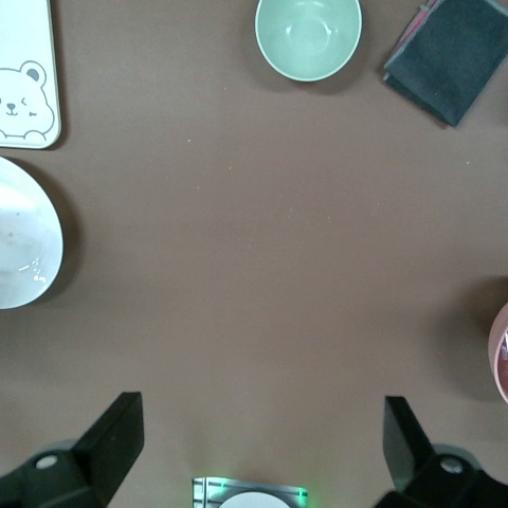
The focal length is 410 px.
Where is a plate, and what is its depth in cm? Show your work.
Location: (7, 232)
Endpoints: (7, 160), (7, 307)
Apparent size = 307 − 160 = 147 px
Physical size ≈ 21.3 cm
Depth = focal length × physical size / apparent size = 410 × 21.3 / 147 = 59.4 cm
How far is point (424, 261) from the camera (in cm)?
57.6
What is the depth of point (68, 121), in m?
0.555
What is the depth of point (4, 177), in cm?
56.4
